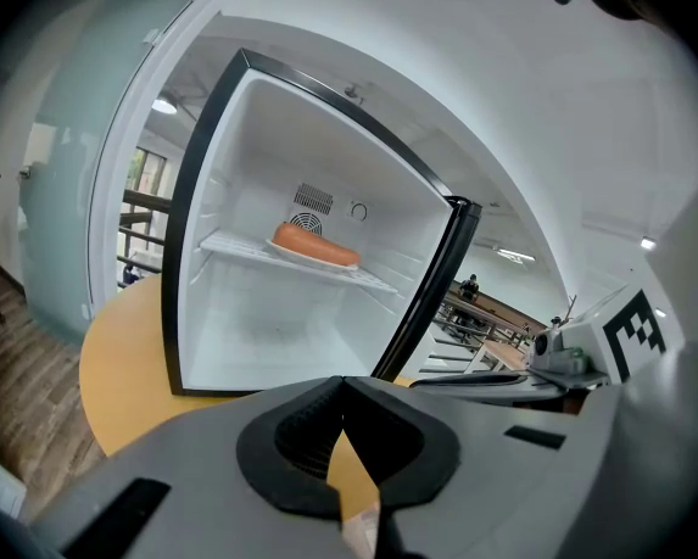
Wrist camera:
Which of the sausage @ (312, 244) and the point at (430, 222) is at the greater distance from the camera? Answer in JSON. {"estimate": "point at (430, 222)"}
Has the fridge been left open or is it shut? The fridge is open, with its inside in plain view.
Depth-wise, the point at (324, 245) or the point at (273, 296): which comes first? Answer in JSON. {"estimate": "point at (324, 245)"}
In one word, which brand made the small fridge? Unknown
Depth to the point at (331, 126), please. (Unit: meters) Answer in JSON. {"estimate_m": 0.191}
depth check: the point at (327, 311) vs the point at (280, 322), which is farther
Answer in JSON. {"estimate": "point at (327, 311)"}
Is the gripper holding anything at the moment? No, the gripper doesn't appear to be holding anything.
